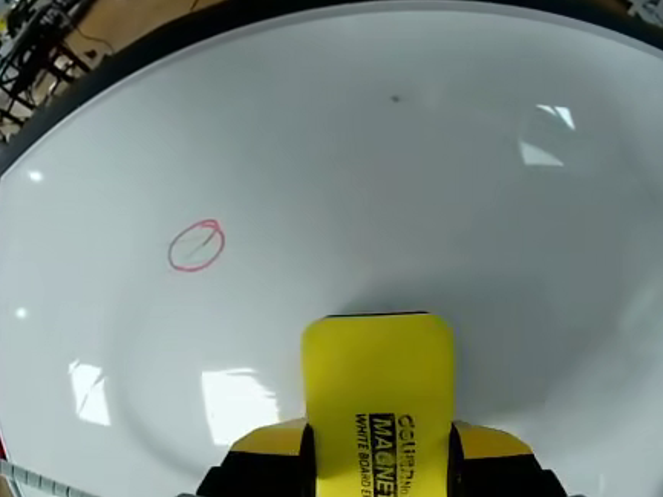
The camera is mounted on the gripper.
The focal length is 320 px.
Q1. The point at (143, 135) or the eraser at pixel (377, 433): which one is farther away from the camera? Reply in plain English.
A1. It would be the point at (143, 135).

Q2. The point at (489, 442) or the point at (193, 413): which one is farther away from the camera? Reply in plain English.
A2. It would be the point at (193, 413).

Q3. The point at (158, 147) or the point at (388, 288): which one is farther away from the camera? Reply in plain English.
A3. It would be the point at (158, 147).

Q4. depth from camera for the point at (394, 123)
(in centimetres) Reply in plain English.
A4. It's roughly 14.5 centimetres from the lens.

Q5. Tell me the distance from the camera to the point at (542, 191). (in centimetres) Reply in plain English.
A5. About 12.6 centimetres.

Q6. What's the straight distance from the eraser at pixel (377, 433) over to the point at (388, 288) in centimetres? Reply in plain English.
A6. Best guess: 6.1 centimetres.

